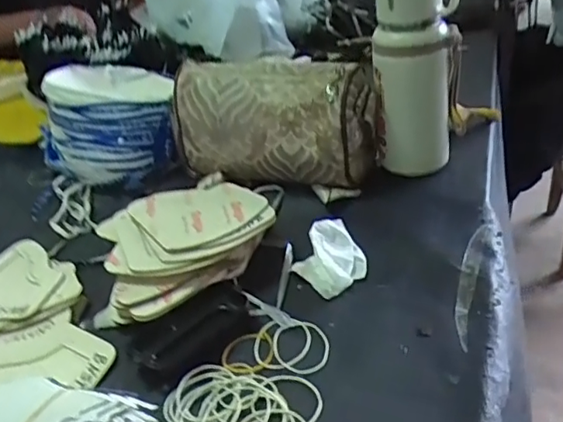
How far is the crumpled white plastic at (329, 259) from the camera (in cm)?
57.1
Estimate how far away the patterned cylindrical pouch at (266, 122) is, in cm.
68.1
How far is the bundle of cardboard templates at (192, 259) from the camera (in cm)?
59.8
